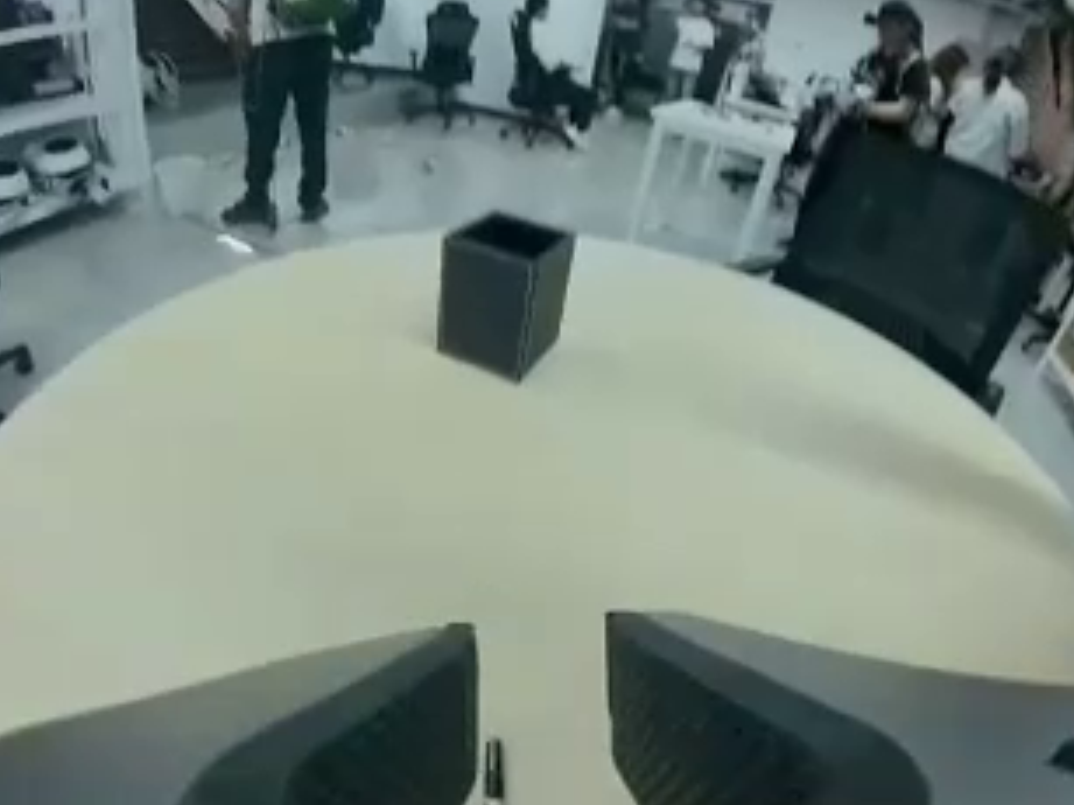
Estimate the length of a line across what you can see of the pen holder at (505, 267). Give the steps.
True size ≈ 13.9 cm
Edge pixels: (485, 367), (515, 219)
Size in pixels = √((515 − 485)² + (367 − 219)²) = 151 px
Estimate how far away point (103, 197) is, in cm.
222.3
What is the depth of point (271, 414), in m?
0.391
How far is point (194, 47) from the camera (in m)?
4.725
